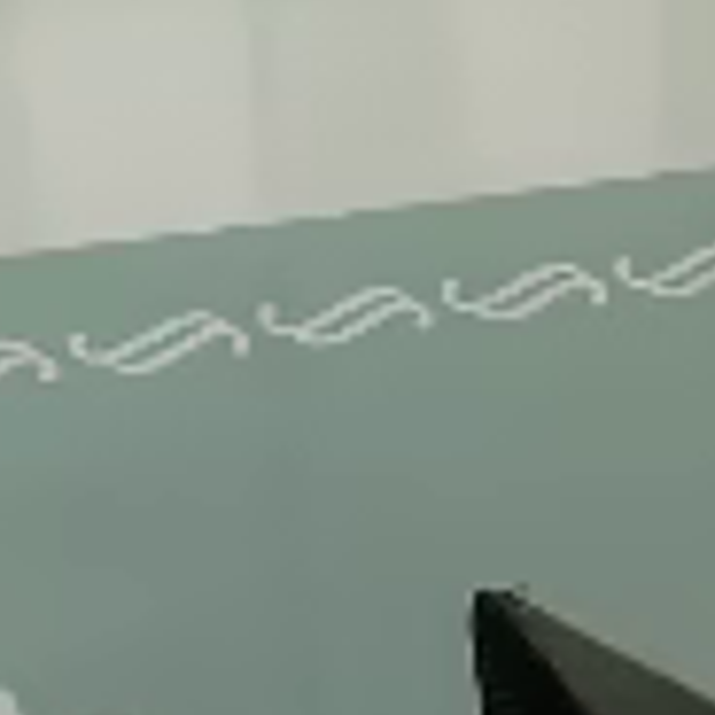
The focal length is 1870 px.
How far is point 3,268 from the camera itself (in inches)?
12.45

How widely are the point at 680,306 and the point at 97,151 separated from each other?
4.62 inches

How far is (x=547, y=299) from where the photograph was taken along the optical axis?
1.164ft

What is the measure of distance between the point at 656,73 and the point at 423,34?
0.156 ft

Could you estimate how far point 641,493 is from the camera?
14.43 inches

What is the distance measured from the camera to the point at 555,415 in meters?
0.358

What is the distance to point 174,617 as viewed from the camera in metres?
0.334

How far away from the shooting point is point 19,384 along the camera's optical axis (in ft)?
1.047

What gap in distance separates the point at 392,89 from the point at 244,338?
5.2 cm

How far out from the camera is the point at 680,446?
368 mm

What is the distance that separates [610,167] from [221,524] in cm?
9.9

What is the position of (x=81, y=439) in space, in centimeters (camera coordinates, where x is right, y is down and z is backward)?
(-4.8, 1.4, -32.4)

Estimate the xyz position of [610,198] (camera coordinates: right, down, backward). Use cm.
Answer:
(4.7, -3.0, -35.7)

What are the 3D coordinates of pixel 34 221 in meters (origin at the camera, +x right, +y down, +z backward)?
(-0.055, -0.023, -0.317)

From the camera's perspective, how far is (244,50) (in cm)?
32.8

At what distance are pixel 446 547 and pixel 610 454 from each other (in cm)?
3.7

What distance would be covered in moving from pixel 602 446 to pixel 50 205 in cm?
11.6

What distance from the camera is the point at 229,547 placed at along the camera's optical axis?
0.337m
